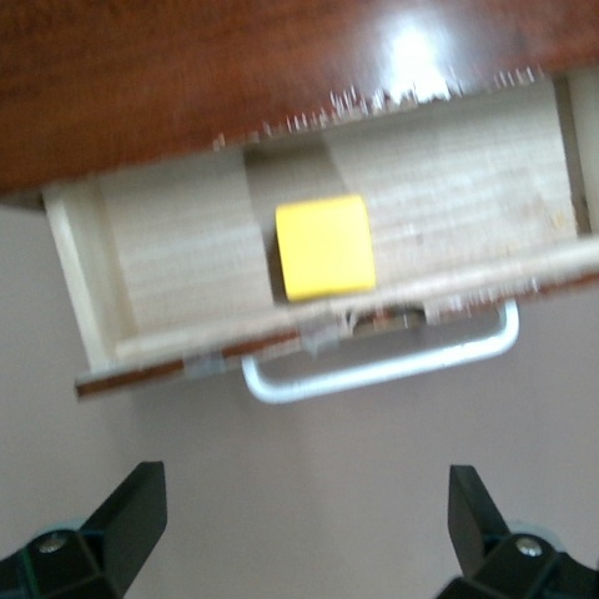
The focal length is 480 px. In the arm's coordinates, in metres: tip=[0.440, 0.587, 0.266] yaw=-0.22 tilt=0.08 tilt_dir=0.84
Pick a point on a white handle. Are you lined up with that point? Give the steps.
White handle: at (272, 392)
Going straight down, the gripper lands at: (316, 388)
Offset right in the image ≈ -0.026 m
Offset up in the image ≈ -0.002 m
Image right, in the arm's axes = (cos(yaw), sin(yaw)) = (cos(-0.22), sin(-0.22)) = (0.976, -0.218)
Image up, in the arm's axes = (-sin(yaw), cos(yaw)) = (0.218, 0.976)
Move = offset right · image right + offset up · image up = -0.026 · (0.976, -0.218) + (-0.002) · (0.218, 0.976) = (-0.026, 0.004) m
Target = tip + move = (0.440, 0.587) + (-0.026, 0.004) = (0.414, 0.591) m
Distance to move = √((-0.026)² + 0.004²) = 0.026 m
Lined up (within 0.02 m)? 0.026 ≥ 0.02, so no
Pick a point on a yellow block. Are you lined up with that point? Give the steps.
Yellow block: at (322, 233)
Going straight down, the gripper lands at: (316, 388)
Offset right in the image ≈ 0.005 m
Offset up in the image ≈ 0.091 m
Image right, in the arm's axes = (cos(yaw), sin(yaw)) = (cos(-0.22), sin(-0.22)) = (0.976, -0.218)
Image up, in the arm's axes = (-sin(yaw), cos(yaw)) = (0.218, 0.976)
Move = offset right · image right + offset up · image up = 0.005 · (0.976, -0.218) + 0.091 · (0.218, 0.976) = (0.025, 0.088) m
Target = tip + move = (0.440, 0.587) + (0.025, 0.088) = (0.465, 0.675) m
Distance to move = √(0.025² + 0.088²) = 0.091 m
Lined up (within 0.02 m)? 0.091 ≥ 0.02, so no
